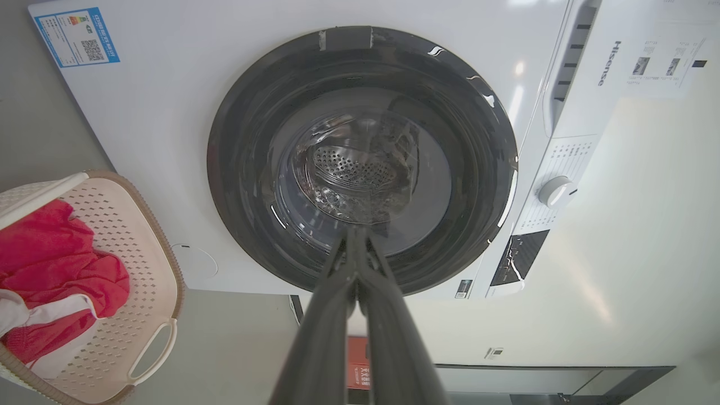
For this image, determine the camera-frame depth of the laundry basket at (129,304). About 46.4 centimetres
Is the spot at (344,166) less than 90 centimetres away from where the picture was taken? Yes
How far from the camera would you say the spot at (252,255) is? About 50.9 centimetres
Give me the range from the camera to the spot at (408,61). About 30.8 centimetres
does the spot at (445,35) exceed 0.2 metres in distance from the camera Yes
